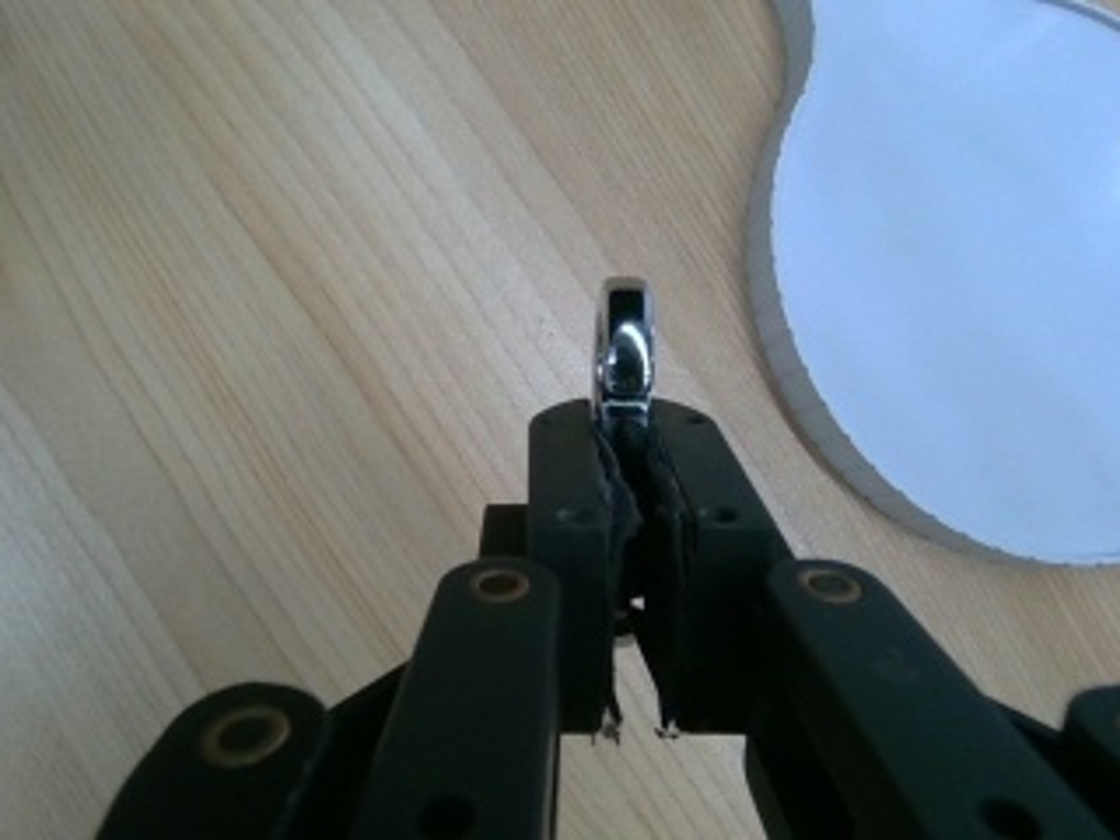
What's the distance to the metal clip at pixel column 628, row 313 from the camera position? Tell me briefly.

Somewhere near 9.8 cm.

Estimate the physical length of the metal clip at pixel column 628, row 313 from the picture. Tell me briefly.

Roughly 1.9 cm.

